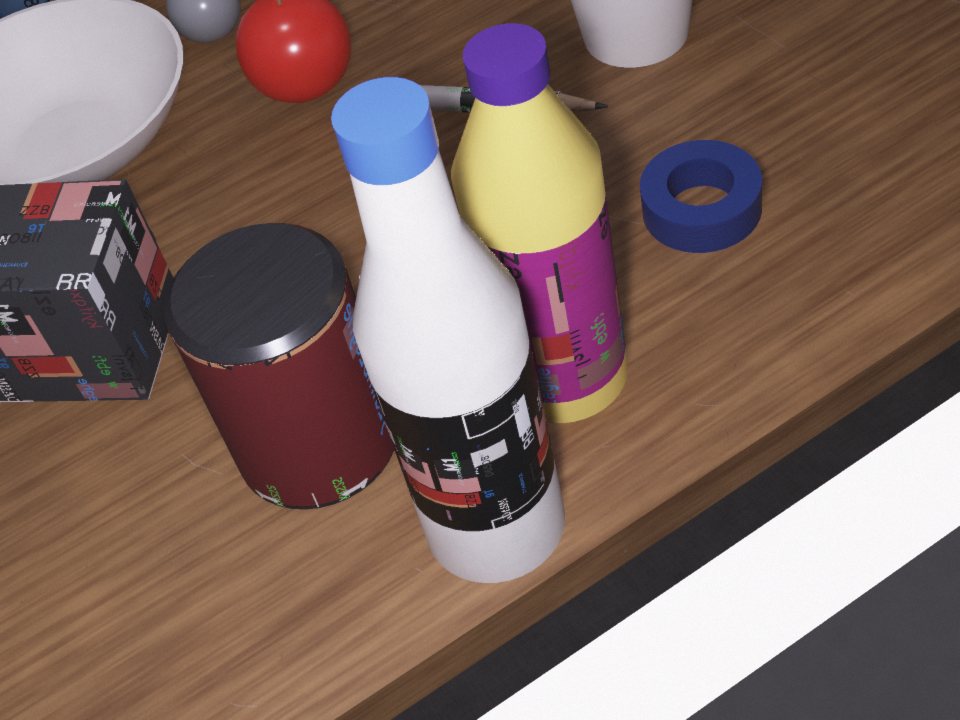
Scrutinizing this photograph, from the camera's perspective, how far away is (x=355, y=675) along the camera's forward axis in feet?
1.903

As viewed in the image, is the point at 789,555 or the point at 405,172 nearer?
the point at 789,555

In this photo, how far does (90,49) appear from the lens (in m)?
0.839

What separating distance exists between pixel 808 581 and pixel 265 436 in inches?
14.81

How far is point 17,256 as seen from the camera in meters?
0.646

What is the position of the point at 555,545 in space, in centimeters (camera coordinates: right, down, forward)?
(3.1, 7.7, 60.1)

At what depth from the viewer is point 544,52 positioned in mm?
514

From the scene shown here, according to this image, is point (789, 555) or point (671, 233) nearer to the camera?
point (789, 555)

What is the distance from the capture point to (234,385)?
563mm

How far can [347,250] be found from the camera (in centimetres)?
73.1

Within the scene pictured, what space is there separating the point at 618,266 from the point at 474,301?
22.4 cm

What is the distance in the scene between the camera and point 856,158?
715 mm

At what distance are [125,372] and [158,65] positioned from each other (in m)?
0.223

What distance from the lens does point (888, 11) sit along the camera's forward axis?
2.555ft

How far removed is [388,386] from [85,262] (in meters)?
0.200

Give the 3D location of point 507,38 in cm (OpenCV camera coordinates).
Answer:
(1.0, -11.6, 52.2)

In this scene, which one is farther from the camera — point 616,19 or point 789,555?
point 616,19
